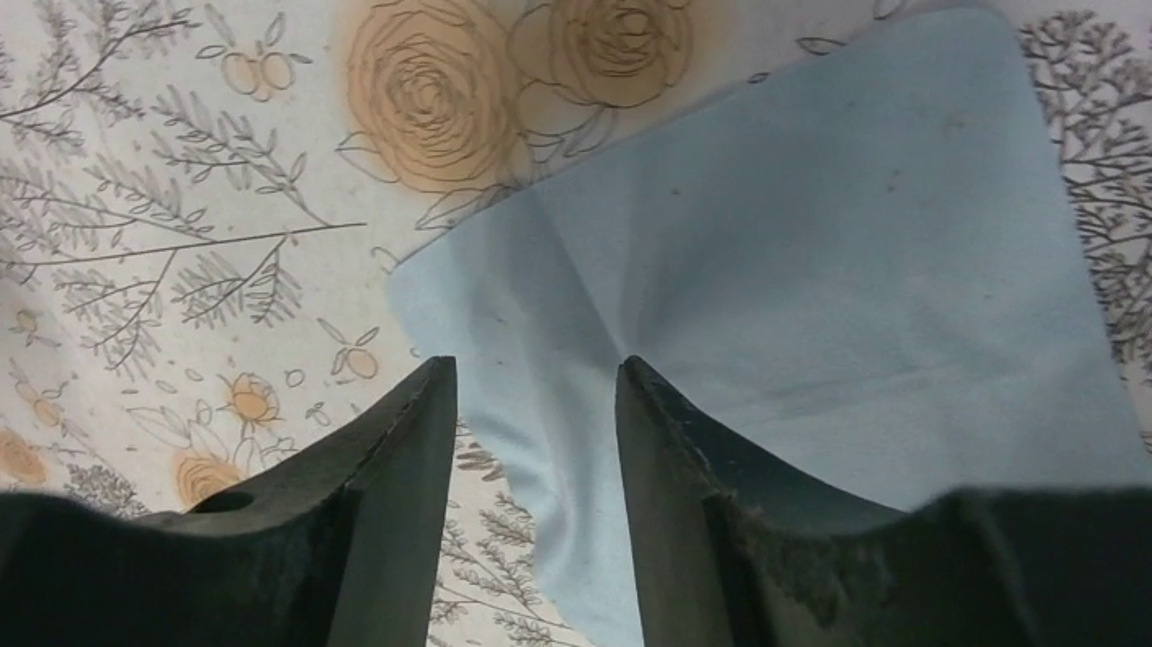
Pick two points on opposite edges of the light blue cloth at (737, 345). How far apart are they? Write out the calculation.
Physical span ~ 13.3 cm
Endpoints: (476, 432), (1074, 235)
Apparent span = sqrt((1074 - 476)**2 + (432 - 235)**2) = 630 px
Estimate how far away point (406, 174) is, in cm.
15.6
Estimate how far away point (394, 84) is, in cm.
14.7
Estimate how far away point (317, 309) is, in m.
0.18
